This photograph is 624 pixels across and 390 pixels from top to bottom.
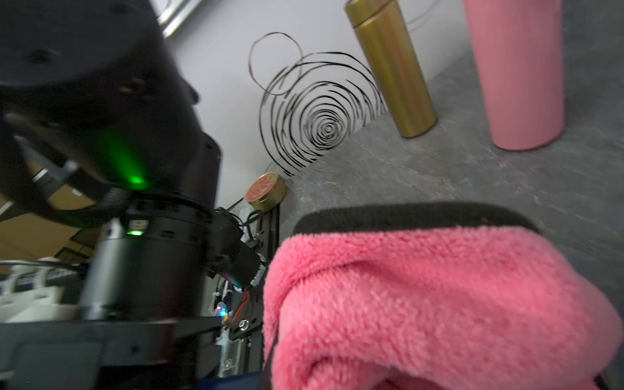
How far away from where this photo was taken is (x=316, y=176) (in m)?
0.541

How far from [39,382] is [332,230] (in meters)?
0.098

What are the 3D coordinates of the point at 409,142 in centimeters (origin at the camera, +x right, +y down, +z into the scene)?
(16.9, -8.5, 42.4)

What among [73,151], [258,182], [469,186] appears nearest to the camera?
[73,151]

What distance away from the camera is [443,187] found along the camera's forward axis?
1.051 feet

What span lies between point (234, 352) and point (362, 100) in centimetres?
55.7

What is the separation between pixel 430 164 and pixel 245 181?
1.587 feet

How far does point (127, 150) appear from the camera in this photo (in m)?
0.099

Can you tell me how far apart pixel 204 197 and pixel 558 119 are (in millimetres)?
359

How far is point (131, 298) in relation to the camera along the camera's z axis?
0.336 feet

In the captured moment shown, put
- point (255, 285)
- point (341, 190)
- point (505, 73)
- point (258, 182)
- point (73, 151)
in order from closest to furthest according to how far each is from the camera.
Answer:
point (73, 151)
point (505, 73)
point (255, 285)
point (341, 190)
point (258, 182)

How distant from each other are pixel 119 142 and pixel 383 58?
357 mm

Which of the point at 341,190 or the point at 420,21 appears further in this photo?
the point at 420,21

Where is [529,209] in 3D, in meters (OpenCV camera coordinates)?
(0.216, 0.014, 0.242)

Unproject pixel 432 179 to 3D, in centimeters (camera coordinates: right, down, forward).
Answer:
(16.9, -2.0, 34.0)

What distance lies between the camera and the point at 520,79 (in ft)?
0.793

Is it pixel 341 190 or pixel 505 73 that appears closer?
pixel 505 73

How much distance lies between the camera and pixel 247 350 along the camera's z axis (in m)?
0.332

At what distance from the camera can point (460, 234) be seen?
55 millimetres

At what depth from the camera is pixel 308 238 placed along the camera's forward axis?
0.213 ft

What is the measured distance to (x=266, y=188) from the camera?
55.2 cm

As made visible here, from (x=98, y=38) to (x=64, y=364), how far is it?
9.7 centimetres

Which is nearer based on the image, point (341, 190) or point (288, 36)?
point (341, 190)
